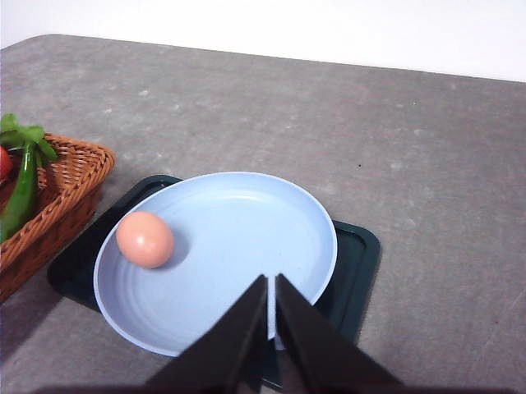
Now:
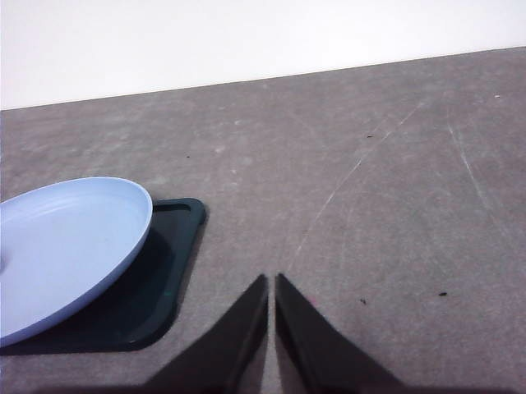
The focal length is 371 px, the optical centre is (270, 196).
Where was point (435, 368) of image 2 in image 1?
out of view
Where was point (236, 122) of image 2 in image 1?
[416, 132]
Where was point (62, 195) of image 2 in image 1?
[242, 186]
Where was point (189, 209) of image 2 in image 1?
[364, 245]
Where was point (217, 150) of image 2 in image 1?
[392, 166]
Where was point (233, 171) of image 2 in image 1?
[411, 202]
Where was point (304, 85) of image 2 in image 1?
[503, 99]
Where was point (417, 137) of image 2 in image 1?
out of view
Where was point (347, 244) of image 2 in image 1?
out of view
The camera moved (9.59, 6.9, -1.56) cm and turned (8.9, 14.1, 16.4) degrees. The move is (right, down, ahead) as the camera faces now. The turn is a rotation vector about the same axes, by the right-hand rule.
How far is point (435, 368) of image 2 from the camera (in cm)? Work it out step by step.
In image 1: out of view, so can't triangulate
Depth ≈ 20.9 cm
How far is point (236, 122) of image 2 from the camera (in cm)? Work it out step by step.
In image 1: (416, 132)
Lens distortion: small
With the camera's turn undone = (416, 132) rotated by (-8.9, -14.1, -16.4) degrees = (303, 169)
Parallax in x = 303 − 236 = 67 px
Pixels from centre = 303 − 270 = 33 px
Depth = (focal length × move right − pixels from centre × move ahead) ÷ parallax = (371 × 9.59 − 33 × (-1.56)) ÷ 67 = (3557.89 − (-51.48)) ÷ 67 = 3609.37 ÷ 67 = 53.9 cm
